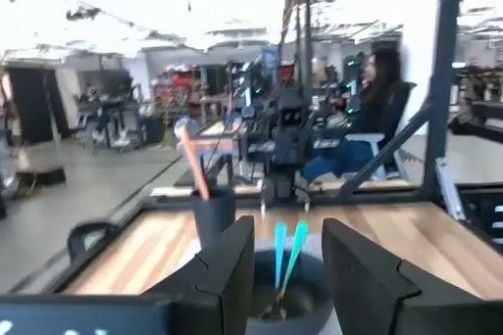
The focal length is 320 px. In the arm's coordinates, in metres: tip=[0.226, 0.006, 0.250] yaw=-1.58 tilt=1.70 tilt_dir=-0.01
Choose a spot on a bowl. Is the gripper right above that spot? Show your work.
Bowl: at (286, 302)
Going straight down, the gripper lands: below the image
Error right in the image ~ 0.001 m
Error up in the image ~ 0.285 m
Image right, in the arm's axes = (cos(yaw), sin(yaw)) = (cos(-1.58), sin(-1.58)) = (-0.009, -1.000)
Image up, in the arm's axes = (-sin(yaw), cos(yaw)) = (1.000, -0.009)
Move = error right * image right + error up * image up = 0.001 * (-0.009, -1.000) + 0.285 * (1.000, -0.009) = (0.285, -0.004) m
Target = tip + move = (0.226, 0.006) + (0.285, -0.004) = (0.511, 0.002) m
Distance to move = sqrt(0.285**2 + (-0.004)**2) = 0.285 m
Lined up (within 0.02 m)? 0.285 >= 0.02, so no
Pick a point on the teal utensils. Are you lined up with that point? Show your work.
Teal utensils: at (299, 238)
Going straight down, the gripper lands: below the image
Error right in the image ~ 0.026 m
Error up in the image ~ 0.321 m
Image right, in the arm's axes = (cos(yaw), sin(yaw)) = (cos(-1.58), sin(-1.58)) = (-0.009, -1.000)
Image up, in the arm's axes = (-sin(yaw), cos(yaw)) = (1.000, -0.009)
Move = error right * image right + error up * image up = 0.026 * (-0.009, -1.000) + 0.321 * (1.000, -0.009) = (0.321, -0.029) m
Target = tip + move = (0.226, 0.006) + (0.321, -0.029) = (0.547, -0.023) m
Distance to move = sqrt(0.321**2 + (-0.029)**2) = 0.322 m
Lined up (within 0.02 m)? 0.322 >= 0.02, so no
